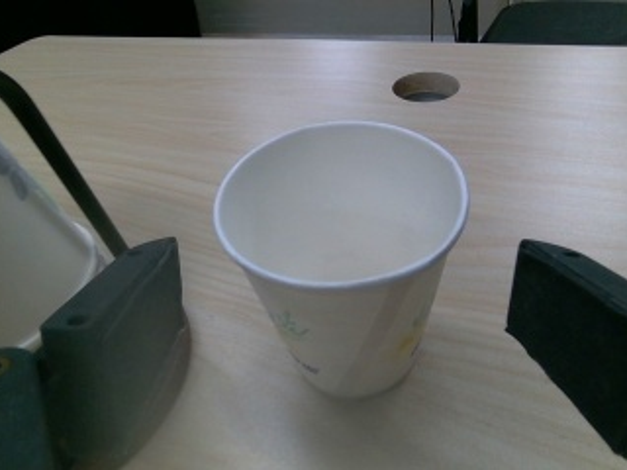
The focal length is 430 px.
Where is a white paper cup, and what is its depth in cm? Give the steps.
Location: (343, 198)
Opposite edges: (294, 131), (421, 336)
Size in pixels = √((421 − 294)² + (336 − 131)²) = 241 px
Real size ≈ 8.0 cm
Depth = focal length × real size / size in pixels = 430 × 8.0 / 241 = 14.3 cm
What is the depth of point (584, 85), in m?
0.295
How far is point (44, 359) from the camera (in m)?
0.063
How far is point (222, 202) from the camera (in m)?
0.124
